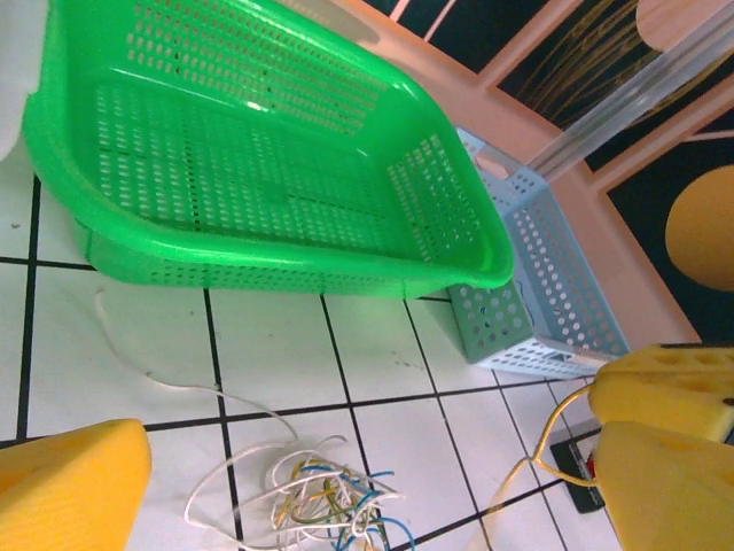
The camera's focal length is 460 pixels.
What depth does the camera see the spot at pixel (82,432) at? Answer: About 8 cm
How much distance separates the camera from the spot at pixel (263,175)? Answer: About 41 cm
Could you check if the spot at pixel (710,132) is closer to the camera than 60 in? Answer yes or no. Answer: Yes
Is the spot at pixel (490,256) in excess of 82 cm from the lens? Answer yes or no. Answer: No
